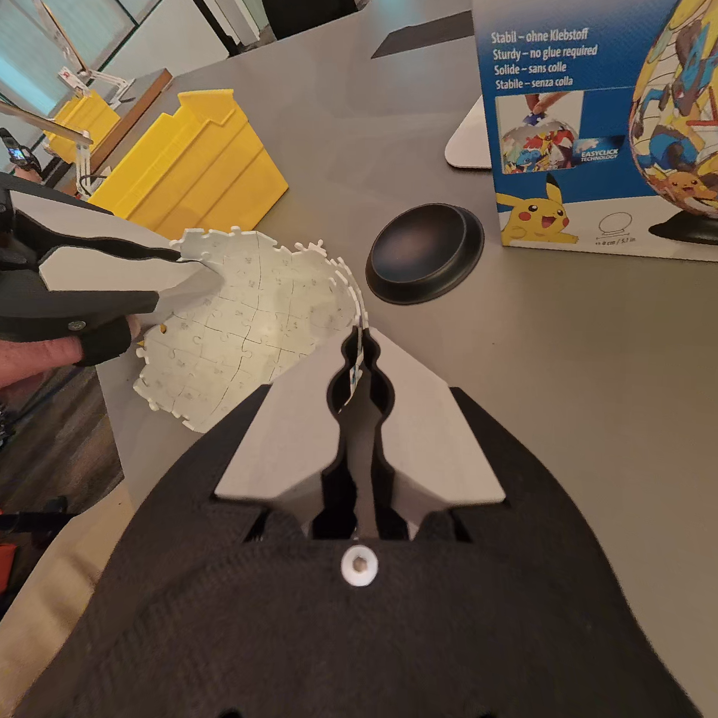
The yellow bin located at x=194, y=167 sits 30.0 cm from the camera.
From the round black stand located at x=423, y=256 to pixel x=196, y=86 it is 120.2 cm.
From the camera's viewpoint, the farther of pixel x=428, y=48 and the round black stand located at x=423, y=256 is pixel x=428, y=48.
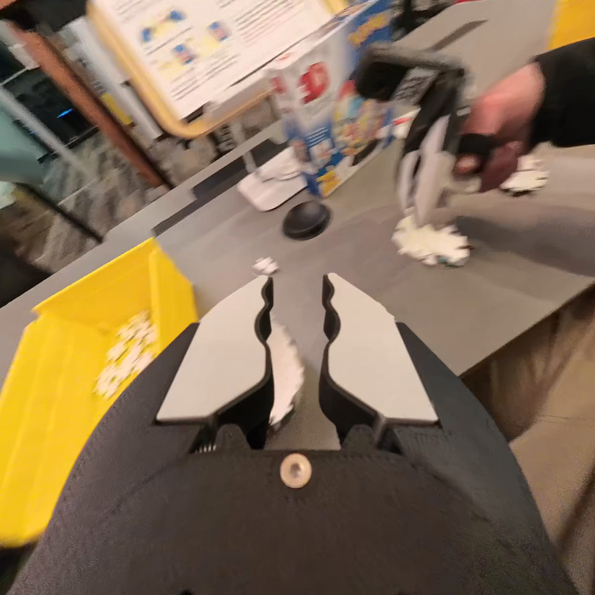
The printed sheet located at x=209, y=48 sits 37.4 cm from the camera.
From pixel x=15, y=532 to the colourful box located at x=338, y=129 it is 61.2 cm.
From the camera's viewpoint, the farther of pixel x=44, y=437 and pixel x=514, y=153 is pixel x=44, y=437.
